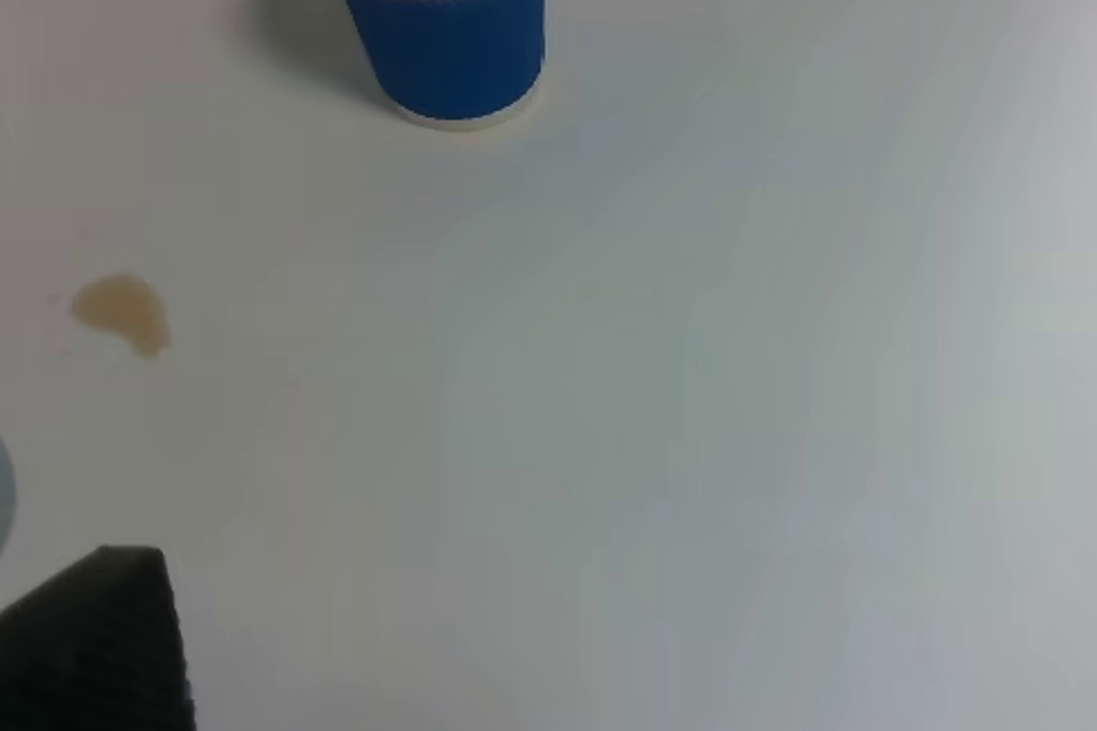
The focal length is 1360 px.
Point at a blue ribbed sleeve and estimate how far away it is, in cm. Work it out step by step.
Pixel: (453, 48)
Edge pixels: (370, 53), (544, 27)
Size in the image = √((544 - 370)² + (53 - 27)²) = 176 px
Actual size ≈ 5.7 cm
Distance = focal length · actual size / size in the image = 1360 · 5.7 / 176 = 44.0 cm
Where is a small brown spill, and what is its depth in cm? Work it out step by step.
Pixel: (121, 313)
Edge pixels: (114, 333), (142, 281)
Size in the image = √((142 - 114)² + (333 - 281)²) = 59 px
Actual size ≈ 1.8 cm
Distance = focal length · actual size / size in the image = 1360 · 1.8 / 59 = 41.5 cm
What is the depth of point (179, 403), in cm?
39.1
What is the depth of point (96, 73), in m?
0.472
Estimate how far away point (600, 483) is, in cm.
37.8
